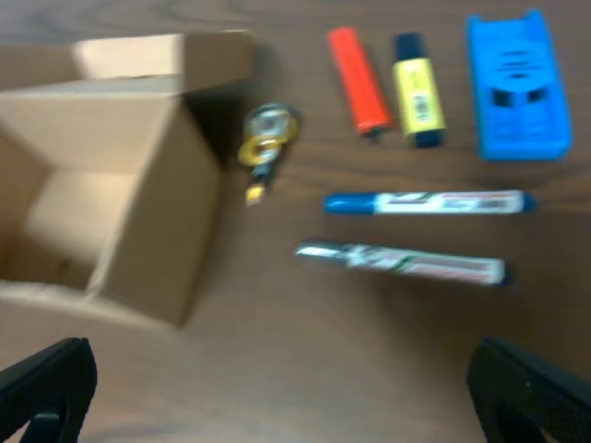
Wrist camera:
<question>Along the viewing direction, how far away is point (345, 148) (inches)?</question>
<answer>Somewhere near 13.1 inches.</answer>
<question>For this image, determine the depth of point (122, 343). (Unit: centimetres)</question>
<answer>About 29.1 centimetres from the camera.</answer>
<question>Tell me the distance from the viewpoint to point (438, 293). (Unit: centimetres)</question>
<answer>It's 26.8 centimetres away.</answer>
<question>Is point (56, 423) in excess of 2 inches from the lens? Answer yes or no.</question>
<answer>yes</answer>
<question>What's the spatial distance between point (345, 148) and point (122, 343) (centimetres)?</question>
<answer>approx 23.1 centimetres</answer>
